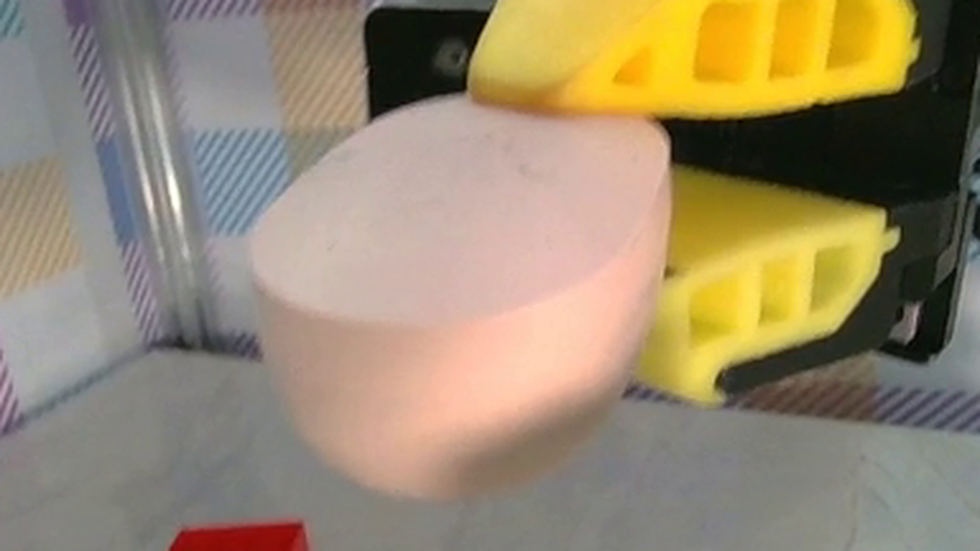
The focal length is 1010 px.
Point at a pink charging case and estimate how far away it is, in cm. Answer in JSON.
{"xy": [465, 299], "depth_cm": 9.0}
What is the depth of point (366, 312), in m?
0.089
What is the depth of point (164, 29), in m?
0.792
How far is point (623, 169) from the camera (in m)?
0.109
